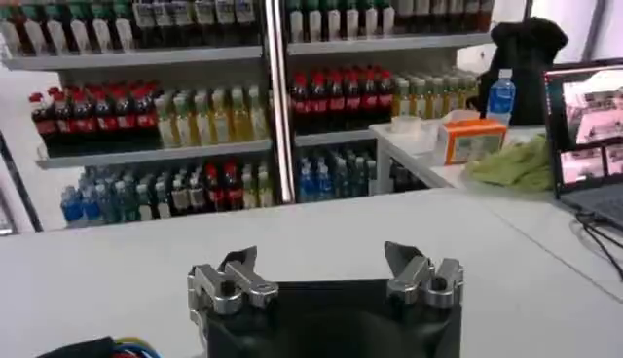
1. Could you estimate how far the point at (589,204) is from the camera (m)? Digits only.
0.56
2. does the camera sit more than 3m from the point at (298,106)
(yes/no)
No.
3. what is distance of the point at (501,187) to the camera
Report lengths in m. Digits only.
0.67
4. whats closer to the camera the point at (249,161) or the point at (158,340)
point at (158,340)
